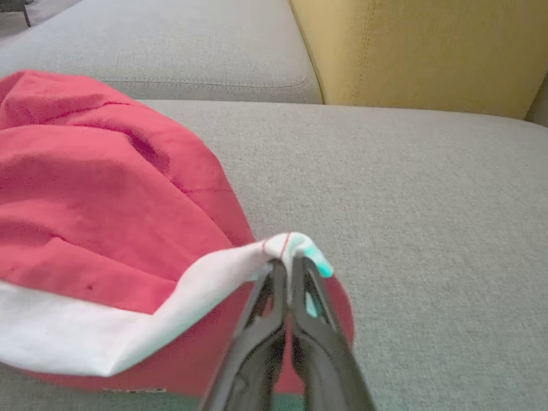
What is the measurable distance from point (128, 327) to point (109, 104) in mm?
136

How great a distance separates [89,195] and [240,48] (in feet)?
1.820

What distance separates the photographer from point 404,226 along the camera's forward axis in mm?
249

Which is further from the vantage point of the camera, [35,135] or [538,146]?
[538,146]

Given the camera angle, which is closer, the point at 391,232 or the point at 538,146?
the point at 391,232

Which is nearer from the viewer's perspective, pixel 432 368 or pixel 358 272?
pixel 432 368

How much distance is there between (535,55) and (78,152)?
1.998 feet

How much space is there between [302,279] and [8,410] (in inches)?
5.76

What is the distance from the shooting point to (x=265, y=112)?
397 mm

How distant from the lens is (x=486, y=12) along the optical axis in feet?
1.626

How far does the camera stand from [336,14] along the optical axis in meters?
0.609

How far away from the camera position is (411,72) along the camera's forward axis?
0.540 meters

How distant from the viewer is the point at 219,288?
0.112 meters

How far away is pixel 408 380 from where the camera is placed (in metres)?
0.165

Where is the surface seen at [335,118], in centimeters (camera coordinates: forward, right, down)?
(39.5, 6.3, -8.8)

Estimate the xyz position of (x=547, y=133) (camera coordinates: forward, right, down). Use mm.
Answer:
(451, 328, -87)

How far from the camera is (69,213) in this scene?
0.161 metres

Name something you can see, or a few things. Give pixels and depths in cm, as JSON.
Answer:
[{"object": "shorts", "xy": [45, 212], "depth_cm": 16.1}, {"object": "mustard-yellow back cushion", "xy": [445, 12], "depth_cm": 49.6}]
